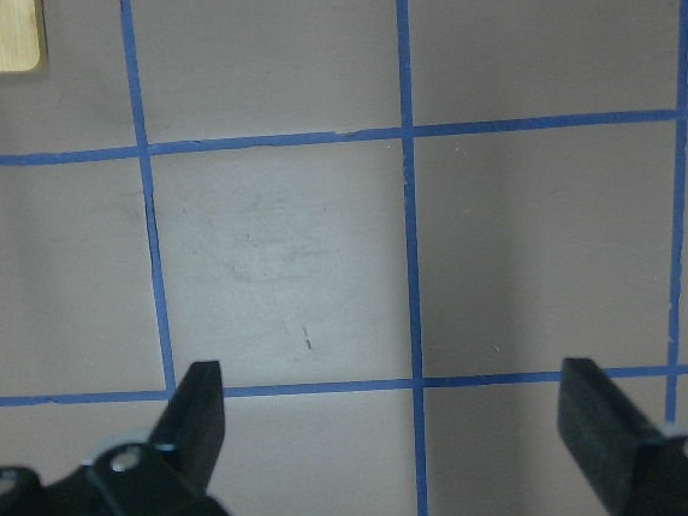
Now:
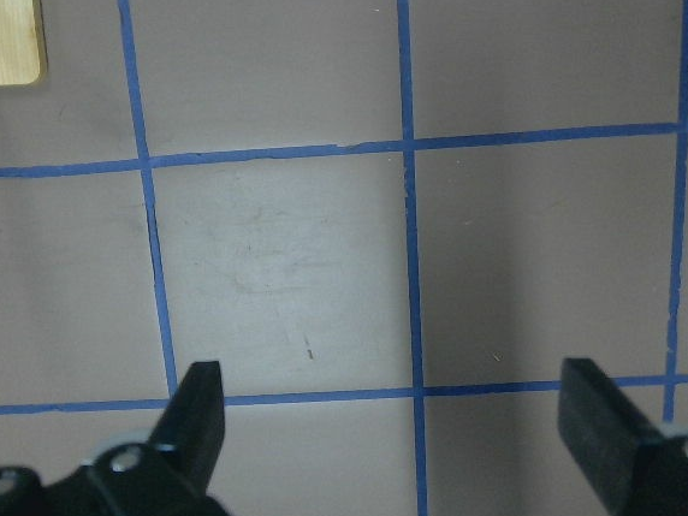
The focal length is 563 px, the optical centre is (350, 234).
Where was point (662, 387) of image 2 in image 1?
[664, 378]
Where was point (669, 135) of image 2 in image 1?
[668, 122]
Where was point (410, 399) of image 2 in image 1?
[409, 391]
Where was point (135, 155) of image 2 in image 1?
[133, 143]
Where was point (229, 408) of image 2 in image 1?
[228, 402]
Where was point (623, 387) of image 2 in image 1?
[624, 381]
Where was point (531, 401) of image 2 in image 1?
[531, 392]
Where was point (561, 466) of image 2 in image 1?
[562, 459]
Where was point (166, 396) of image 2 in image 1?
[163, 387]
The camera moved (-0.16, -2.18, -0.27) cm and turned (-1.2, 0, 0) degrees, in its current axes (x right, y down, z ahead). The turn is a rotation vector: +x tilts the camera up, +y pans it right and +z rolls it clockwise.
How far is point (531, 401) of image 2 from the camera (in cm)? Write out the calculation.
Same point in image 1: (531, 392)
Lens distortion: small
Corrected for the turn = (531, 392) rotated by (1.2, 0, 0) degrees = (530, 379)
Shift in y = 379 − 401 = -22 px
Pixels from centre = 379 − 234 = 145 px
Depth = (focal length × move down − pixels from centre × move ahead) ÷ shift = (563 × (-2.18) − 145 × (-0.27)) ÷ (-22) = (-1227.34 − (-39.15)) ÷ (-22) = -1188.19 ÷ (-22) = 54.0 cm
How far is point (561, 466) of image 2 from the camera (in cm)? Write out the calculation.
Same point in image 1: (562, 459)
Lens distortion: small
Corrected for the turn = (562, 459) rotated by (1.2, 0, 0) degrees = (560, 445)
Shift in y = 445 − 466 = -21 px
Pixels from centre = 445 − 234 = 211 px
Depth = (focal length × move down − pixels from centre × move ahead) ÷ shift = (563 × (-2.18) − 211 × (-0.27)) ÷ (-21) = (-1227.34 − (-56.97)) ÷ (-21) = -1170.37 ÷ (-21) = 55.7 cm
